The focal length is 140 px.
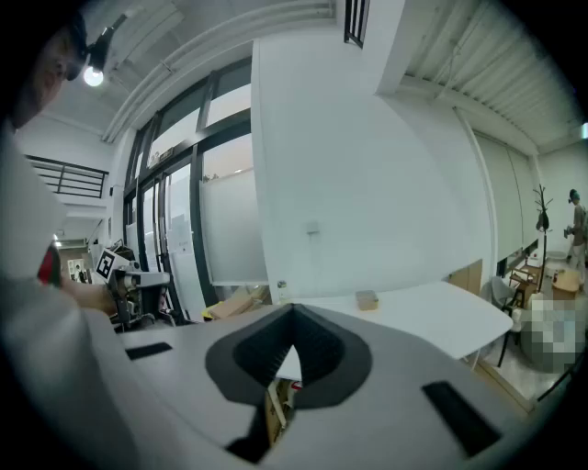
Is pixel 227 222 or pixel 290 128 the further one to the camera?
pixel 227 222

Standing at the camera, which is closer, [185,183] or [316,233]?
[316,233]

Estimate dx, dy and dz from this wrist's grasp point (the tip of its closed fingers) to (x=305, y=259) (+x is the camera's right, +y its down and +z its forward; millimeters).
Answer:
(74, 124, 855)

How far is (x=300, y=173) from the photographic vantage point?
94.8 centimetres

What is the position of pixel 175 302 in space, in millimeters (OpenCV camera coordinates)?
(-1799, 1019, 1554)

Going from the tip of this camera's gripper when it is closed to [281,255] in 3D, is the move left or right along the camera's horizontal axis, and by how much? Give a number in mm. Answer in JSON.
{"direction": "left", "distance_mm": 96}

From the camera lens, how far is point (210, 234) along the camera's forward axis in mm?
1376

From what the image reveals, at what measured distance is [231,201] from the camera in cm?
132.7

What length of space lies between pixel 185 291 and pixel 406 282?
2464 mm

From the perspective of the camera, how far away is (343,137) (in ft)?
2.936

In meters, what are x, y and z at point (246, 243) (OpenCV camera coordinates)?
(-0.477, 0.093, 1.300)

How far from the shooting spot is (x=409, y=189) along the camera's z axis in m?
0.841

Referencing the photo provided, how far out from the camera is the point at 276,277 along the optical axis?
0.961 meters

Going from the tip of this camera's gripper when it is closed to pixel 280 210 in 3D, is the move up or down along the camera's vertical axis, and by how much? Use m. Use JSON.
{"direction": "up", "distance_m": 0.221}

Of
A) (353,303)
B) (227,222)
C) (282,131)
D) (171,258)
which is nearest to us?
(353,303)

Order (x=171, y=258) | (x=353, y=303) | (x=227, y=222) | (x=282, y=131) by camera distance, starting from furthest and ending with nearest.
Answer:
(x=171, y=258), (x=227, y=222), (x=282, y=131), (x=353, y=303)

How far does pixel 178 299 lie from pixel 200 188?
1.611 m

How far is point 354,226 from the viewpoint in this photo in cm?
90.8

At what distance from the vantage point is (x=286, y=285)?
0.858 metres

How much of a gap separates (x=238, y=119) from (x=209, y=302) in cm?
216.0

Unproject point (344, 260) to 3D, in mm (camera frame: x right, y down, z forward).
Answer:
(333, 181, 924)

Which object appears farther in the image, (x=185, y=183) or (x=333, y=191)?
(x=185, y=183)

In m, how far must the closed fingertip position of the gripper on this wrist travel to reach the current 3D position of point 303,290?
0.935

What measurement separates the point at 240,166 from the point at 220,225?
2.184ft

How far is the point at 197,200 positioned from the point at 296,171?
1.211 metres

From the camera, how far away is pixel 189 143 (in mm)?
1374

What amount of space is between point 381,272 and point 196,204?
1.908 metres
